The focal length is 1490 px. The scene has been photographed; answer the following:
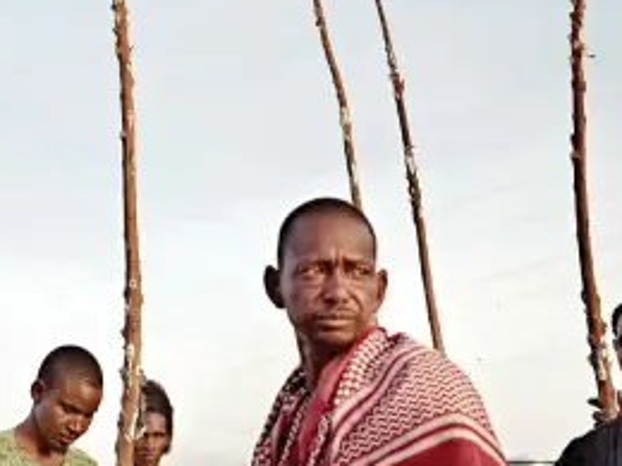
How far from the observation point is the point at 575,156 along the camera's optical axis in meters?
6.62

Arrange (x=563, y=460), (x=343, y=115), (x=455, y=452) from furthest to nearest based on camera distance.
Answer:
(x=343, y=115) > (x=563, y=460) > (x=455, y=452)

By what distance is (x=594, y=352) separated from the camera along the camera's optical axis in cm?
652

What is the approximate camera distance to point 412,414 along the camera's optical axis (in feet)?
9.12

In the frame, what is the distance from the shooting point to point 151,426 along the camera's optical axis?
7.15 m

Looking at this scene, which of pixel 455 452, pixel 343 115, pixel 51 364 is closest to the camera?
pixel 455 452

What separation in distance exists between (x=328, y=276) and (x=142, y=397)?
422 centimetres

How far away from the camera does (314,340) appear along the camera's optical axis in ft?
9.94

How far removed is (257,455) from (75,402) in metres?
2.69

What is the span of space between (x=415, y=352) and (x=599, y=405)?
152 inches

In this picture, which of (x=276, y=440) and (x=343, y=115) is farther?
(x=343, y=115)

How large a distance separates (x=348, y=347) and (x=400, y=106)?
5.93 m

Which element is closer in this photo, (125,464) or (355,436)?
(355,436)

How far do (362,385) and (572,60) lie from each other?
4.00m

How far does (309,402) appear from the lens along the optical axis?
3.00 m

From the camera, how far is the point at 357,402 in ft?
9.43

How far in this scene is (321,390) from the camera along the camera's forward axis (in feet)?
9.67

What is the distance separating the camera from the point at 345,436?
9.34 feet

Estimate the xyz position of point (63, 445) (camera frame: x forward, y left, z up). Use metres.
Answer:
(5.89, 0.98, -0.84)

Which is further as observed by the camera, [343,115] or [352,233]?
[343,115]

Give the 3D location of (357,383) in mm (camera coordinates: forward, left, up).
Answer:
(2913, -91, -295)

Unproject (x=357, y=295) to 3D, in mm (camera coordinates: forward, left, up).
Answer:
(3015, -94, -126)

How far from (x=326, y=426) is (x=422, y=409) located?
8.3 inches
